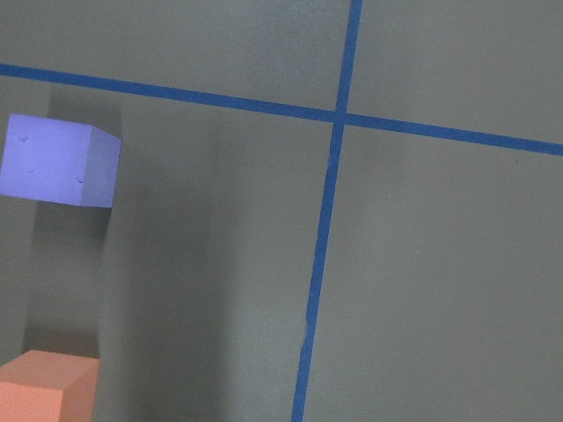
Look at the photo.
Pixel (432, 152) is how far from the camera? Reply in plain English.

About 36.5 centimeters.

What's the range from the camera to pixel (198, 15)? Reply in plain English.

The depth is 36.0 centimeters.

Range to pixel (318, 368)? Reply in plain English.

About 36.1 centimeters.

Depth of pixel (216, 375) from the viewer? Reply in plain English.

Looks like 35.8 centimeters.

what depth is pixel (462, 323) at
Reply in plain English.

The depth is 36.4 centimeters.

